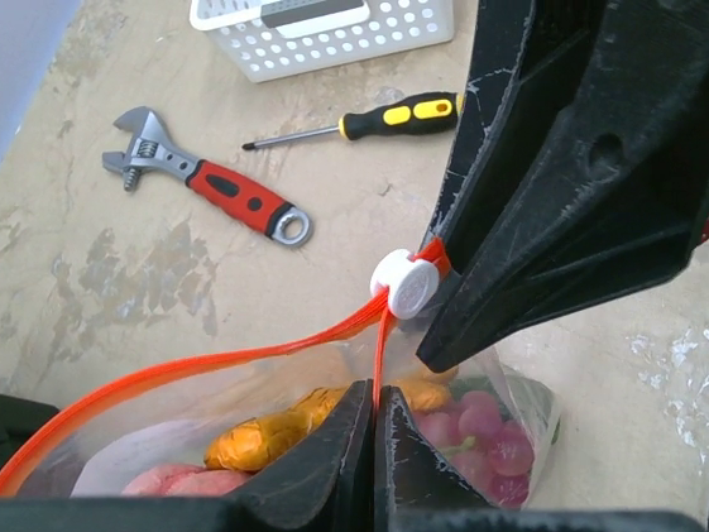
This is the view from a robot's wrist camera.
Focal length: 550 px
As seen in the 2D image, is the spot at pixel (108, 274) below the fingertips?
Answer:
No.
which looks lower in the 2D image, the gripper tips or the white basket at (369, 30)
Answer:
In the 2D image, the gripper tips appear lower than the white basket at (369, 30).
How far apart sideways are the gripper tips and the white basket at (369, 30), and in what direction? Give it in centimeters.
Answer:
Something like 2.2cm left.
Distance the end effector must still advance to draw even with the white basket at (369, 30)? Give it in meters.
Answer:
Around 0.380m to go.
